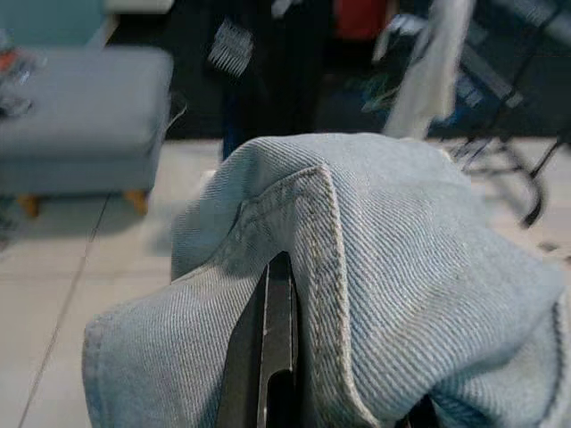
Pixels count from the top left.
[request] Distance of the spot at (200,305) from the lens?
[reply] 11.1 centimetres.
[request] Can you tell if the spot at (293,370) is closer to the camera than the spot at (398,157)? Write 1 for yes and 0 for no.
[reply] 1
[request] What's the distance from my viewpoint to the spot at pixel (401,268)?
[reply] 7.6 centimetres.
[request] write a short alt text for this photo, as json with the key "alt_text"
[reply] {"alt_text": "a gripper holding light blue denim above a pale tiled floor, with a grey padded seat on wooden legs blurred in the background"}
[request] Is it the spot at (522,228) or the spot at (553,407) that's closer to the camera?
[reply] The spot at (553,407).
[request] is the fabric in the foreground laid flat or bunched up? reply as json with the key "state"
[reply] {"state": "bunched up"}
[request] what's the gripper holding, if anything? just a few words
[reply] a piece of light blue denim
